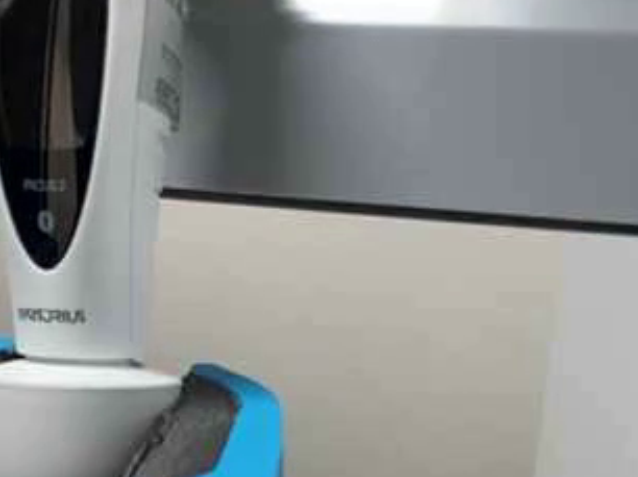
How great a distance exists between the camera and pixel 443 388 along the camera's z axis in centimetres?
85.4

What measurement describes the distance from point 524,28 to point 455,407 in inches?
27.52

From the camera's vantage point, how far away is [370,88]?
7.71 inches

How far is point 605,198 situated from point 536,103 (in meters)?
0.024

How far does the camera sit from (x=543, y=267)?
81.5 centimetres

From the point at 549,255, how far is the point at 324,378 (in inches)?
9.87

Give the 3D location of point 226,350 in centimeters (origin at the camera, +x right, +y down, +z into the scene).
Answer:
(-9.5, 11.5, 92.3)

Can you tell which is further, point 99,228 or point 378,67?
point 378,67

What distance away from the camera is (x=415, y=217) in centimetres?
20.1

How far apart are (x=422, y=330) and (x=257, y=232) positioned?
188 mm

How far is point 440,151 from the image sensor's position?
190 mm

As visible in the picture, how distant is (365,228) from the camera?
862 mm

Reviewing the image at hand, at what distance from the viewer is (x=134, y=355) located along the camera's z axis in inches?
4.87

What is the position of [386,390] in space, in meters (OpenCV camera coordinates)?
(0.066, 0.149, 0.872)

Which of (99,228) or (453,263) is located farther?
(453,263)

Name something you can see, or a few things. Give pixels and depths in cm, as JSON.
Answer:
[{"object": "pipette", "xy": [82, 121], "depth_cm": 11.9}]

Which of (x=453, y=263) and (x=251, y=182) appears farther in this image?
(x=453, y=263)

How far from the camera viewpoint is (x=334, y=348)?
2.902ft
